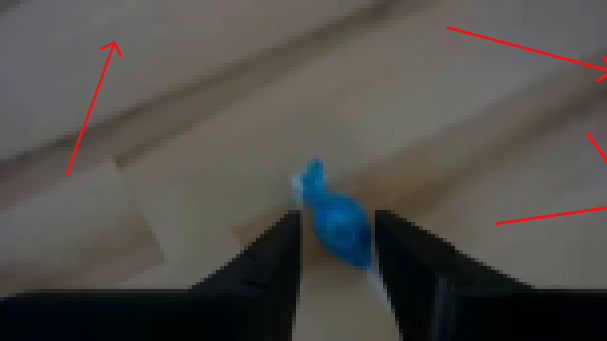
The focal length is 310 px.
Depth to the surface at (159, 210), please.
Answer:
11.8 centimetres
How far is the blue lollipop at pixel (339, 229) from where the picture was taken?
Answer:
10.2 centimetres
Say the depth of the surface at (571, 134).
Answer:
11.6 centimetres
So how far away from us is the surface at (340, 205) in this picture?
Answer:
10.7 centimetres
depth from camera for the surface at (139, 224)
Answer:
11.8 centimetres
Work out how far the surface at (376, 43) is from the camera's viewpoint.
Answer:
11.4 centimetres
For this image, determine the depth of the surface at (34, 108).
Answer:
11.5 centimetres
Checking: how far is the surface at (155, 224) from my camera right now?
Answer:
11.8 centimetres
